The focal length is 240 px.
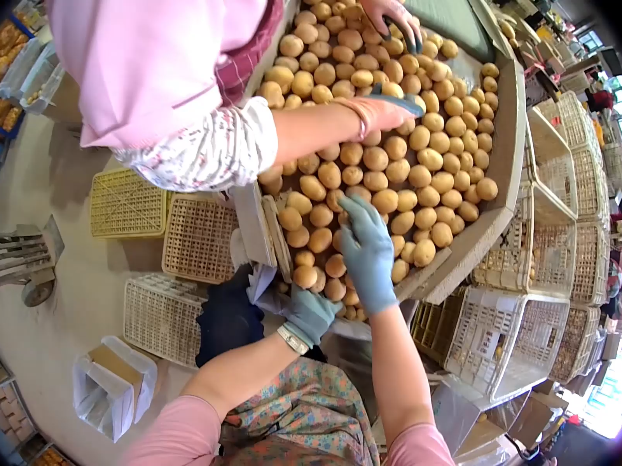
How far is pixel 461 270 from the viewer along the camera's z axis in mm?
390

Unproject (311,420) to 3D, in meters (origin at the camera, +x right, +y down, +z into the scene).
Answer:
(0.006, 0.418, 0.416)

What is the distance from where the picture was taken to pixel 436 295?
393 mm

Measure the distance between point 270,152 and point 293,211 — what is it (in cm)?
19.1

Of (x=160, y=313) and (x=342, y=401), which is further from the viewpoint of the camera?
(x=160, y=313)

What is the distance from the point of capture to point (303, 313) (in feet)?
1.326

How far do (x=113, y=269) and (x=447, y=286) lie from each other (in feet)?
5.403

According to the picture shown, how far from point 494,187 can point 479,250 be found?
138mm

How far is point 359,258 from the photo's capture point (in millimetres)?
343

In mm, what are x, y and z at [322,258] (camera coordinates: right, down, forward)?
(25, 53, 500)

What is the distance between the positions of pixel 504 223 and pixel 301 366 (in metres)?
0.601

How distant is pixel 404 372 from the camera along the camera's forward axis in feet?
0.982

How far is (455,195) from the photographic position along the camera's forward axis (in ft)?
1.436

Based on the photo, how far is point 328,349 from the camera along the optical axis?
1240 mm

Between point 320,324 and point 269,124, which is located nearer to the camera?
point 269,124

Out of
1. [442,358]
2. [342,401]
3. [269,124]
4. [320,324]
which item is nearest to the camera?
[269,124]

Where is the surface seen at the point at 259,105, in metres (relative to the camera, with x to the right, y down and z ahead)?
(-0.050, -0.129, 0.214)

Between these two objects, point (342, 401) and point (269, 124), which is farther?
point (342, 401)

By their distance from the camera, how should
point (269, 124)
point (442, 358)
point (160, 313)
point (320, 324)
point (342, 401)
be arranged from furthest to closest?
point (160, 313)
point (442, 358)
point (342, 401)
point (320, 324)
point (269, 124)

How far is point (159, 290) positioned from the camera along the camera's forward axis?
914mm

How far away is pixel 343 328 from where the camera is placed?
617mm

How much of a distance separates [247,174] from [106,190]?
1150 millimetres

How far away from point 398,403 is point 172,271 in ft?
3.180
